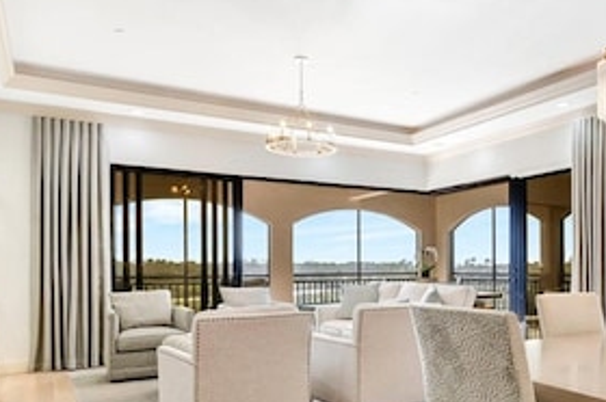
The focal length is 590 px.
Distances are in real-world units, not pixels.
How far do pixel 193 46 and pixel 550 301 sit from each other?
139 inches

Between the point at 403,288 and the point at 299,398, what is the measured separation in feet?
12.6

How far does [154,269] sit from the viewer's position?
740cm

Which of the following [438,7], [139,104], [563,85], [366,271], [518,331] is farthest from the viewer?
[366,271]

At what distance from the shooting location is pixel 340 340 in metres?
3.75

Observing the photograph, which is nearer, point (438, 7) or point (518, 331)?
point (518, 331)

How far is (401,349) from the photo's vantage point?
3624 millimetres

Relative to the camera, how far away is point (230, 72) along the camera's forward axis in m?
5.80

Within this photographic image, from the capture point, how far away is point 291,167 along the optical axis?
7.78 m

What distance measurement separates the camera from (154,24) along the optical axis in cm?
482

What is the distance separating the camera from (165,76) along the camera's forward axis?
20.0ft

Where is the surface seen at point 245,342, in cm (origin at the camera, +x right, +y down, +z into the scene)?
(-28, 76, 320)

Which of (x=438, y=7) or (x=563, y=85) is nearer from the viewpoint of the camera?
(x=438, y=7)

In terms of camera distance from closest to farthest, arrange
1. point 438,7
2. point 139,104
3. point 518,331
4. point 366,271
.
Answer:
point 518,331 < point 438,7 < point 139,104 < point 366,271

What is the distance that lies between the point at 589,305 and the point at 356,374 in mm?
1470

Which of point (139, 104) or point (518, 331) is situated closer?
point (518, 331)

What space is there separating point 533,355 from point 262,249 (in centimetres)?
676

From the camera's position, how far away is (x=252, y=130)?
7384mm

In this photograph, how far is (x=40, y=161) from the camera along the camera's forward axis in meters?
6.81

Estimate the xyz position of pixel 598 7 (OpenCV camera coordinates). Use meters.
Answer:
(1.97, -1.30, 3.80)

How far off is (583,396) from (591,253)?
171 inches

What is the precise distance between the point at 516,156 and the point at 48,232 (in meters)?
5.06

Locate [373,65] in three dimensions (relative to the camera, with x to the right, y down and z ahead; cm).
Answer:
(65, -114, 529)
